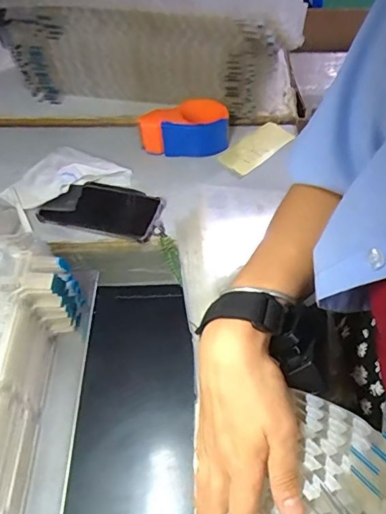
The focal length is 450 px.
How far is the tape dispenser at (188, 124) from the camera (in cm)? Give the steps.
Edge pixels: (138, 126), (228, 126)
Real span ≈ 14.7 cm
Span in pixels = 228 - 138 = 90 px
Depth = focal length · real span / span in pixels = 450 · 14.7 / 90 = 73.5 cm
